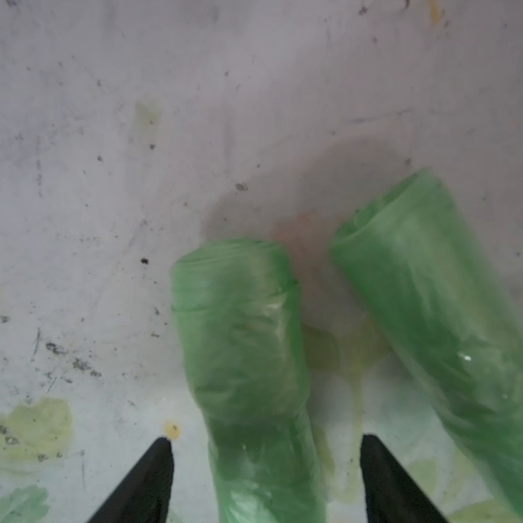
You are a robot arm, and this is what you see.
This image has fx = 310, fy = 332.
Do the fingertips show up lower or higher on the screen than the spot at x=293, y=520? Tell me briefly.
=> In the image, the fingertips appear higher than the spot at x=293, y=520.
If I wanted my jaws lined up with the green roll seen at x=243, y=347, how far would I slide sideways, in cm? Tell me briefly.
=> Something like 0.7cm left.
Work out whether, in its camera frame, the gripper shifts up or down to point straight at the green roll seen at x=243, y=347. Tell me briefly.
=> Up, in its own frame.
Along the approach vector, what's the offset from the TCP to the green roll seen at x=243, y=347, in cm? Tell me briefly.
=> Roughly 0.6cm.
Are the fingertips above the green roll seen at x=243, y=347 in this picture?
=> No.
